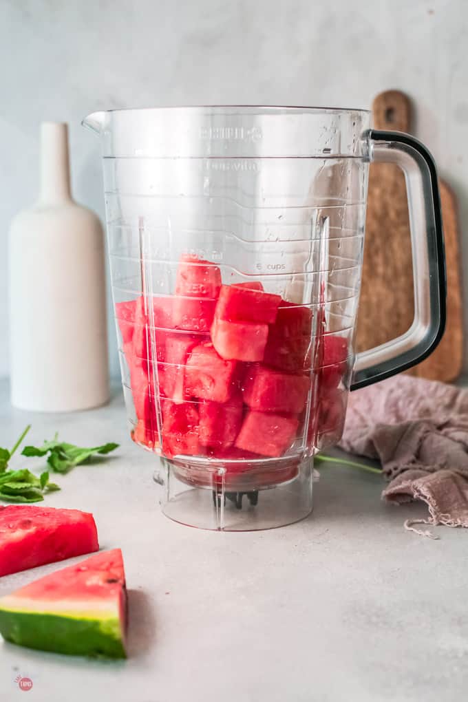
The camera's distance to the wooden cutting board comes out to 109.7 cm.
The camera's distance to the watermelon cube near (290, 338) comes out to 71.9 cm.
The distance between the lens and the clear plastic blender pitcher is 70.3 cm.
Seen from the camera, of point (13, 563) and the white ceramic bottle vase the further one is the white ceramic bottle vase.
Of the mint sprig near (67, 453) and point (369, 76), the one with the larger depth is point (369, 76).
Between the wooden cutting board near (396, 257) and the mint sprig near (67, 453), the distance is 36.9 cm.
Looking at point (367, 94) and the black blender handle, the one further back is point (367, 94).
